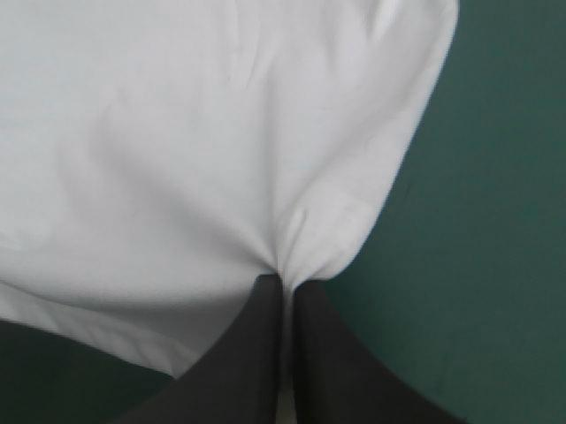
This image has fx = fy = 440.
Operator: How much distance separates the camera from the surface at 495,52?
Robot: 31.5cm
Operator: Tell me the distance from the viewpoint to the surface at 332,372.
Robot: 7.4cm
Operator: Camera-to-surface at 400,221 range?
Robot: 30.4cm
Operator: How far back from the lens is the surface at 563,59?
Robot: 30.8cm
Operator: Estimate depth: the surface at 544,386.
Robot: 28.0cm
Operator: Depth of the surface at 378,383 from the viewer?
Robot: 7.1cm
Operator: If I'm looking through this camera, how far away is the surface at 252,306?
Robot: 9.8cm
